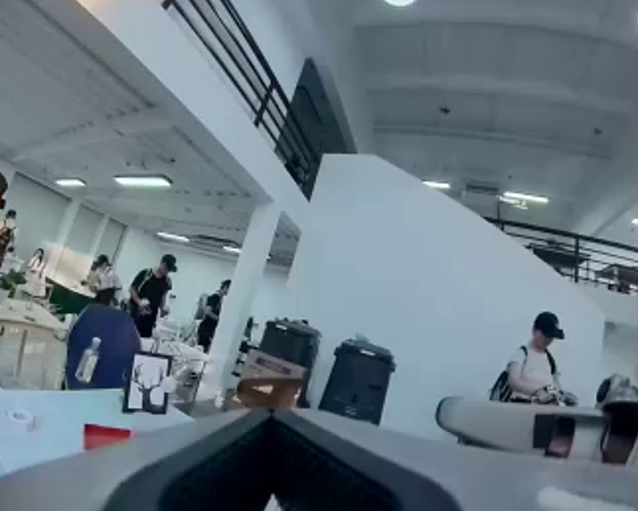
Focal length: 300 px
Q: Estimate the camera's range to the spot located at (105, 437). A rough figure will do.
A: Approximately 0.5 metres.
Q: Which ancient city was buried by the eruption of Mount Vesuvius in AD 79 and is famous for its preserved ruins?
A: The city was Pompeii.
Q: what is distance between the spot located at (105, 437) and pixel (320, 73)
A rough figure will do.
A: Approximately 4.9 metres.
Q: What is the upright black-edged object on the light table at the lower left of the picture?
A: It is a framed picture of a deer's head with antlers.
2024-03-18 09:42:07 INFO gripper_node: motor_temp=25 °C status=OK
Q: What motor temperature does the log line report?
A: 25 °C
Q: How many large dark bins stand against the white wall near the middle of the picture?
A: two bins
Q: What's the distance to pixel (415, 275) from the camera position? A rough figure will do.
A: Approximately 3.6 metres.
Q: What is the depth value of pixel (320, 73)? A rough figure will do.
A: Approximately 4.2 metres.
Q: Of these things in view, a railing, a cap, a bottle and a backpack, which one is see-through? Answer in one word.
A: Bottle
